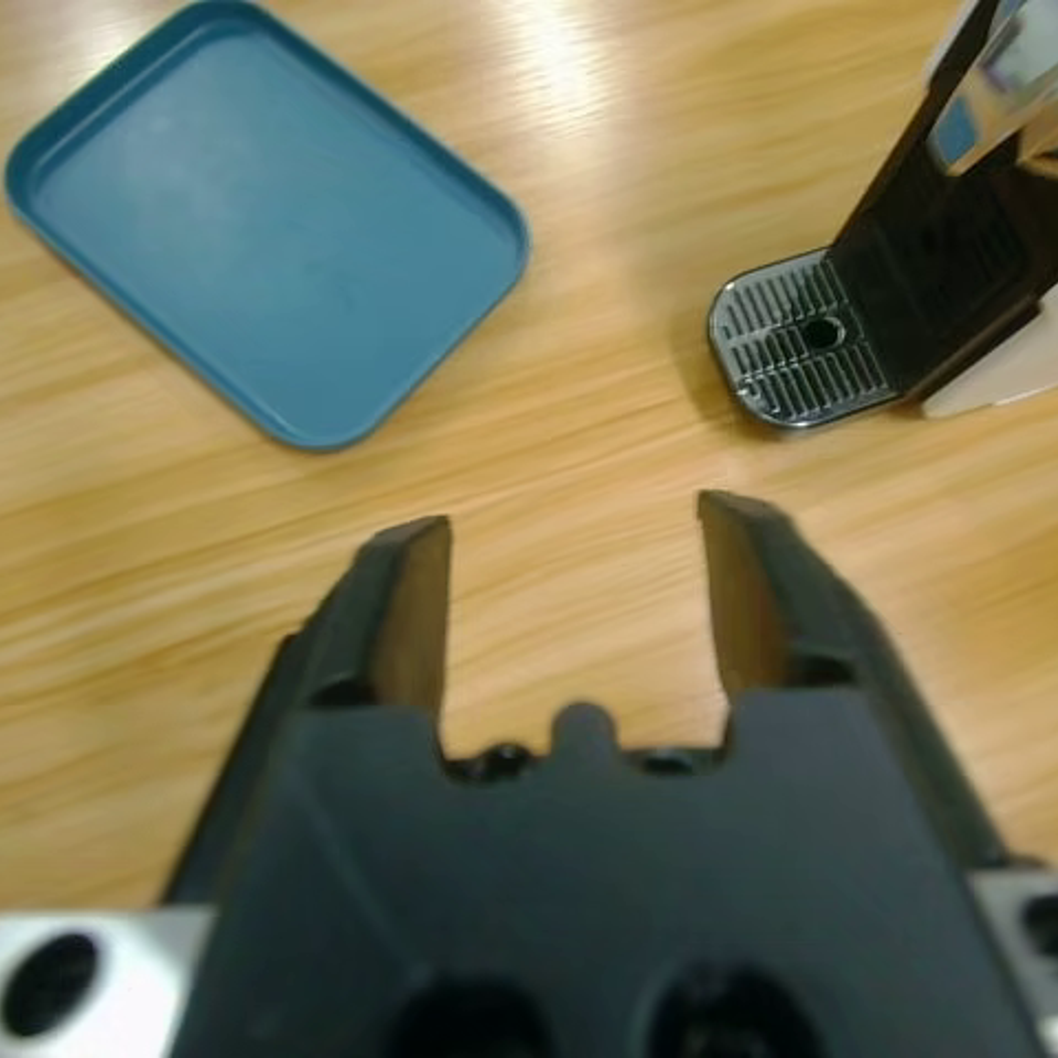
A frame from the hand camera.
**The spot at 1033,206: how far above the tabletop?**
About 0.125 m.

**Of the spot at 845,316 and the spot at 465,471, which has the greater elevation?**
The spot at 845,316.

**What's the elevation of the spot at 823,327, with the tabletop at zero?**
About 0.023 m.

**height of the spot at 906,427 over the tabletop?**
About 0.000 m.

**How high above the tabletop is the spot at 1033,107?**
About 0.159 m.

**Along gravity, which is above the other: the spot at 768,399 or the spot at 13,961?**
The spot at 13,961.

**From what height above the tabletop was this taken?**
About 0.301 m.

